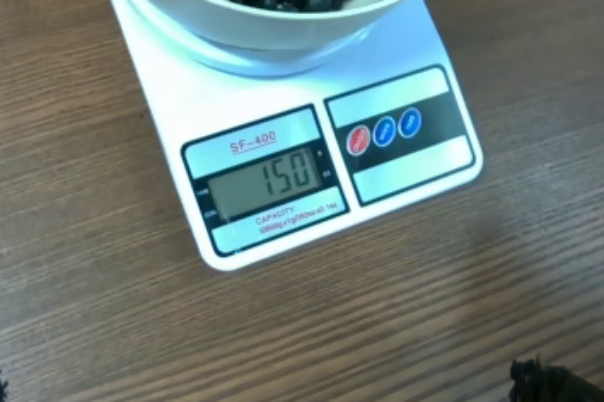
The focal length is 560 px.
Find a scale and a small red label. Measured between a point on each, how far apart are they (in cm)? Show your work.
Scale: at (318, 138), depth ≈ 26.7 cm
Small red label: at (360, 133), depth ≈ 27.1 cm
Offset in the image plane ≈ 2.1 cm
Depth offset = 27.1 - 26.7 = 0.4 cm
Straight-line distance = sqrt(offset in the image plane^2 + depth offset^2) = sqrt(2.1^2 + 0.4^2) = 2.1 cm
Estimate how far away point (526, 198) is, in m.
0.301
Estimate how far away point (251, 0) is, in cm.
24.0
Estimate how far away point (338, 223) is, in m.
0.266
